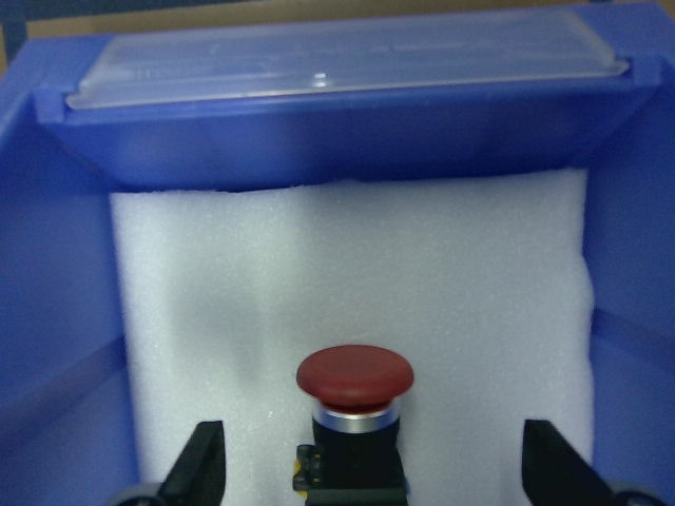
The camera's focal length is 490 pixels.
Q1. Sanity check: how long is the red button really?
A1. 37 millimetres

